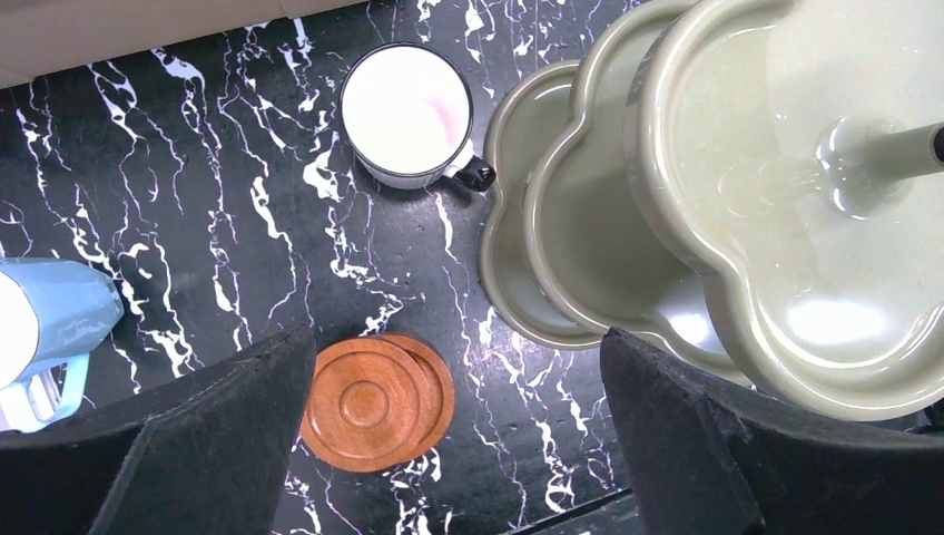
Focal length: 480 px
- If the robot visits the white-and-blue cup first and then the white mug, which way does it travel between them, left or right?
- Right.
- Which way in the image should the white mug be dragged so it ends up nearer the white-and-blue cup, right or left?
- Left.
